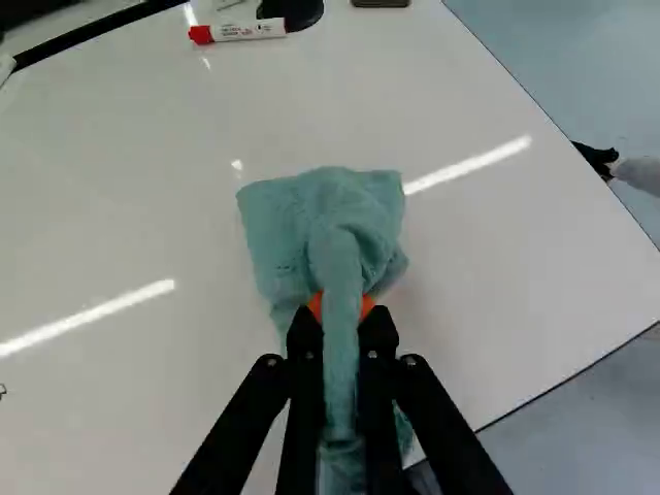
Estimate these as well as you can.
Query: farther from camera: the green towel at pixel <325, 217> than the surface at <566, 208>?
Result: no
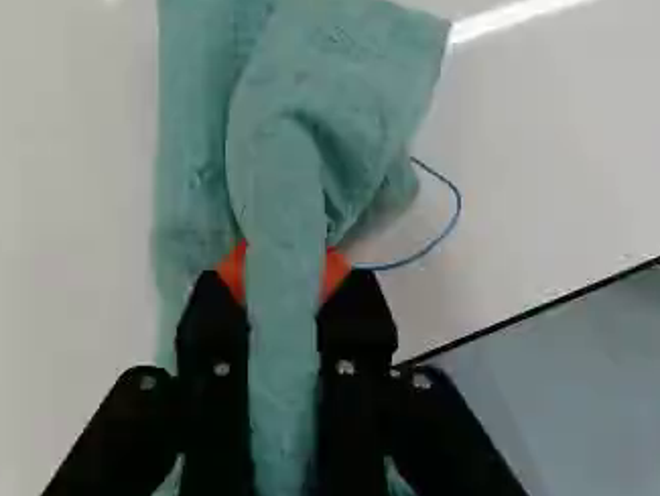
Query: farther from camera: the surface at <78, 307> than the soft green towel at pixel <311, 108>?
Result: yes
